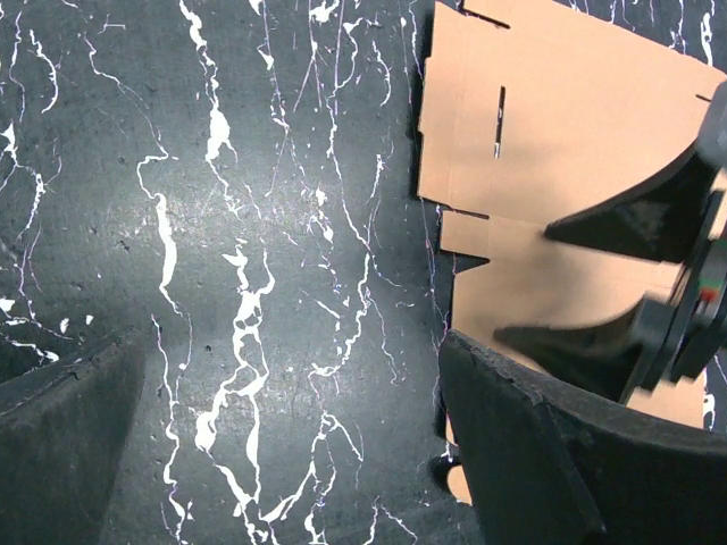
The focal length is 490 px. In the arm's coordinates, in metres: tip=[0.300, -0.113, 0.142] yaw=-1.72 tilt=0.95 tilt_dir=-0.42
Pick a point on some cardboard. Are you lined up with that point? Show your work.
Cardboard: at (606, 102)
Going straight down, the gripper lands at: (210, 315)
Gap right in the image ≈ 0.296 m
Gap up in the image ≈ 0.157 m
Image right, in the arm's axes = (cos(yaw), sin(yaw)) = (cos(-1.72), sin(-1.72)) = (-0.149, -0.989)
Image up, in the arm's axes = (-sin(yaw), cos(yaw)) = (0.989, -0.149)
Move = gap right × image right + gap up × image up = 0.296 × (-0.149, -0.989) + 0.157 × (0.989, -0.149) = (0.111, -0.316) m
Target = tip + move = (0.300, -0.113) + (0.111, -0.316) = (0.411, -0.429) m
Distance to move = √(0.111² + (-0.316)²) = 0.335 m
Lined up (within 0.02 m)? 0.335 ≥ 0.02, so no
